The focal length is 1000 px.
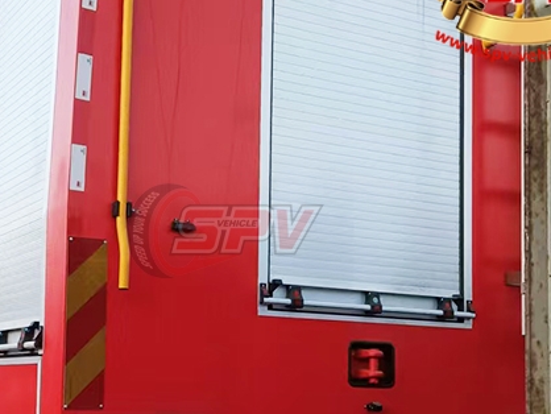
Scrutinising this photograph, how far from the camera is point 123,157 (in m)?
3.44

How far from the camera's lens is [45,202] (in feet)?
11.7

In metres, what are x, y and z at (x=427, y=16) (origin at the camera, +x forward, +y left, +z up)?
(4.37, -0.65, 0.82)

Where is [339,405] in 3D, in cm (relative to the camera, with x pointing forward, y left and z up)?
(386, -25, -76)

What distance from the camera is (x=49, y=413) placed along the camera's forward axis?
334 centimetres

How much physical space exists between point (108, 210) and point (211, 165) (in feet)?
1.56

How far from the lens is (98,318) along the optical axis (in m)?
3.39

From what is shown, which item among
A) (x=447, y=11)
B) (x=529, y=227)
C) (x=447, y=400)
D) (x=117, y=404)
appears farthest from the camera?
(x=447, y=400)

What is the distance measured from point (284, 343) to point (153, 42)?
1.22 m

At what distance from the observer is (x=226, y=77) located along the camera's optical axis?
3.83 metres

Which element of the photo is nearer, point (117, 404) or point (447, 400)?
point (117, 404)

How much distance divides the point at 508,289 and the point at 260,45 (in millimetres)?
1523

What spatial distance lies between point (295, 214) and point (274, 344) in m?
0.51

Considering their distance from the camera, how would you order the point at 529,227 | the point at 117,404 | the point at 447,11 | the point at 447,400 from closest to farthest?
the point at 529,227
the point at 447,11
the point at 117,404
the point at 447,400

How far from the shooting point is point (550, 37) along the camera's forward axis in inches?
83.6

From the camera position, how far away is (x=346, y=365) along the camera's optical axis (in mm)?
3897

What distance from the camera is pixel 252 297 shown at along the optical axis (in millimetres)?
3730

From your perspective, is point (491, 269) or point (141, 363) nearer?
point (141, 363)

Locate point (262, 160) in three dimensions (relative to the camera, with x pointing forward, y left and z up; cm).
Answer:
(386, 5, 18)

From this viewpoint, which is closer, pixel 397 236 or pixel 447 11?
pixel 447 11

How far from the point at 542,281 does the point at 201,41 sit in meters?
2.02

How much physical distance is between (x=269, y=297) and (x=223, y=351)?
28 cm

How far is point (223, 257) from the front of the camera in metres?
3.69
